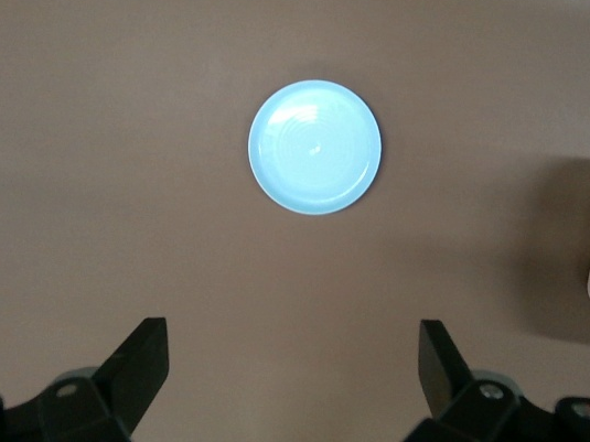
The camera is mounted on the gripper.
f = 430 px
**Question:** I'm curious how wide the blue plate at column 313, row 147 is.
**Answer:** About 18.7 centimeters.

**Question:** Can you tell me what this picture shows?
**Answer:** A shiny light blue plate lies on a plain brownish surface, with two black gripper fingers at the bottom corners and a shadow on the right.

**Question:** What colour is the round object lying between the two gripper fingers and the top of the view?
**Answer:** It is light blue.

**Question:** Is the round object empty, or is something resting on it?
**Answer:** It is empty.

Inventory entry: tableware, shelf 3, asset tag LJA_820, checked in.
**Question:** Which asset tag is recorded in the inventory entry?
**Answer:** The recorded asset tag is LJA_820.

